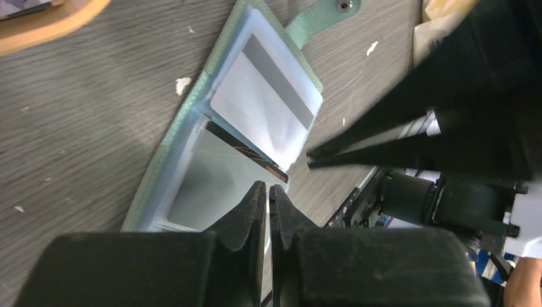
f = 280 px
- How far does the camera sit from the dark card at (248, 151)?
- 16.5 cm
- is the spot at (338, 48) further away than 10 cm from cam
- Yes
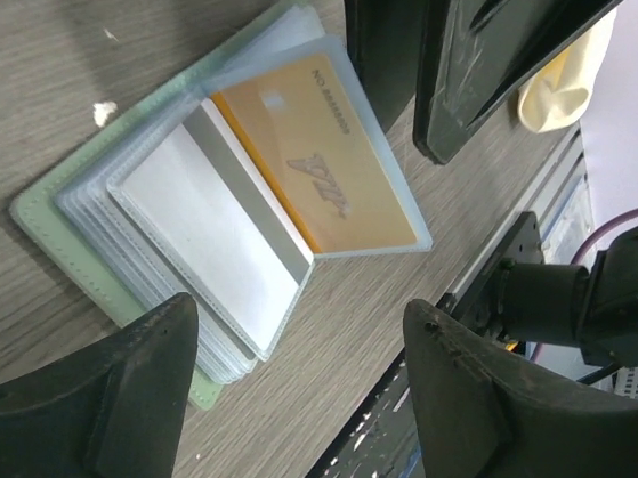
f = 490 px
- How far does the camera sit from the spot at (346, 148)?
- 17.4 cm
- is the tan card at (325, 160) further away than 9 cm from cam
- Yes
